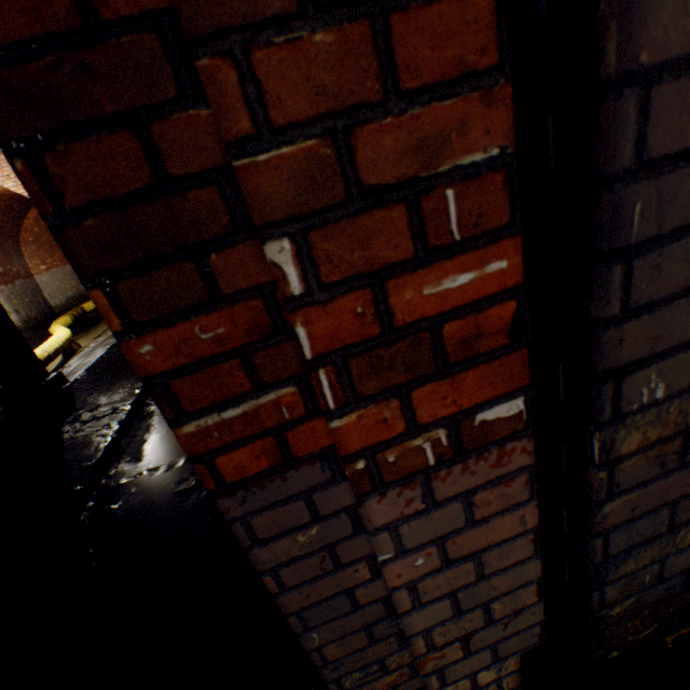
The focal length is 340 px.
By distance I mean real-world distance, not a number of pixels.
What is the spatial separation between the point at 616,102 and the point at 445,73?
0.18 meters

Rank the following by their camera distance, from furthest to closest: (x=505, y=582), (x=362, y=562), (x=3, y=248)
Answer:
(x=3, y=248)
(x=362, y=562)
(x=505, y=582)

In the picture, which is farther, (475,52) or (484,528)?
(484,528)

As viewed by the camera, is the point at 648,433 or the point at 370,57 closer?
the point at 370,57

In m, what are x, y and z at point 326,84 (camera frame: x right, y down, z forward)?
(-0.02, -0.29, 0.38)

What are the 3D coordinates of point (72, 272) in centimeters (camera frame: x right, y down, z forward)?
(-1267, -339, 1606)

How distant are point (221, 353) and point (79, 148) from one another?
35cm

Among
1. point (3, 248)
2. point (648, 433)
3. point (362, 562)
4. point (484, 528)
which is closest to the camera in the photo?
point (648, 433)

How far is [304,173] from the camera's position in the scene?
41 centimetres

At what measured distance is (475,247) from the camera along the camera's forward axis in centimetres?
49

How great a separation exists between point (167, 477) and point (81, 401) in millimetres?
2986

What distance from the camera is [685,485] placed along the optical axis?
0.67 meters

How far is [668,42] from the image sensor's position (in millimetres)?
350

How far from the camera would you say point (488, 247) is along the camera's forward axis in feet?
1.63

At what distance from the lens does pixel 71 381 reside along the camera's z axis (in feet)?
19.5

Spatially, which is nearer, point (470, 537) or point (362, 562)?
point (470, 537)

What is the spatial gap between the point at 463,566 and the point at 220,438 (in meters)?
0.59

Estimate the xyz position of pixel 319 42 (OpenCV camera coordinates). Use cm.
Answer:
(-3, -32, 37)

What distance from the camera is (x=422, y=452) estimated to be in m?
0.61

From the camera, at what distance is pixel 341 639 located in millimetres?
1009

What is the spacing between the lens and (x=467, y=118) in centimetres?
43

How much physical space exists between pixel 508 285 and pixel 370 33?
365 millimetres

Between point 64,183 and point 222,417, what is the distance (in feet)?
1.45
